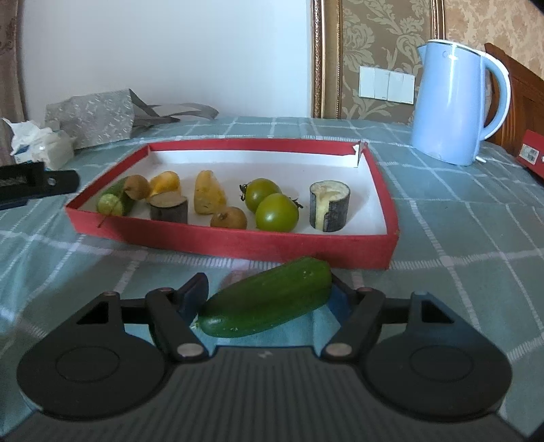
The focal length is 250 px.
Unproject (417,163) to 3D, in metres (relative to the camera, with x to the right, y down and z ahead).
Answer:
(0.256, -0.087, 0.361)

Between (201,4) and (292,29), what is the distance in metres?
0.294

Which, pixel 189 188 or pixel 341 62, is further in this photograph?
pixel 341 62

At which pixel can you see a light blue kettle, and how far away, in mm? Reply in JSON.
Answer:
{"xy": [452, 102], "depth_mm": 332}

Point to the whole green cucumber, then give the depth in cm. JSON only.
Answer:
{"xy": [268, 302], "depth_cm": 11.5}

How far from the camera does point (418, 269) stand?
0.178 meters

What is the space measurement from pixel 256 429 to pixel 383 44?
30.72 inches

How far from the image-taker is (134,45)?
0.624 m

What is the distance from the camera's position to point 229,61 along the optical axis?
26.14 inches

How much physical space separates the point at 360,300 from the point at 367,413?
0.194 ft

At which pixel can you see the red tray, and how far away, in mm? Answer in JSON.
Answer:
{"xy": [238, 241], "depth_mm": 182}

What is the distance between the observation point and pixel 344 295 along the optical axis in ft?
0.338

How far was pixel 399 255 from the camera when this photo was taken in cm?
19.4

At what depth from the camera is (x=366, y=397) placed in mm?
39

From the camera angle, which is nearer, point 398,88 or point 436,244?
point 436,244

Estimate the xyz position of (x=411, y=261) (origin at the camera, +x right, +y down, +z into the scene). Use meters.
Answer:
(0.125, 0.039, 0.186)

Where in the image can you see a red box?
(532, 153)

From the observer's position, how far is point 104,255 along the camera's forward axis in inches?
7.94

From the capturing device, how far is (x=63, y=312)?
5.68 inches

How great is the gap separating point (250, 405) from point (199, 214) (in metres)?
0.222

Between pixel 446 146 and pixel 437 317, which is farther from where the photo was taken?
pixel 446 146
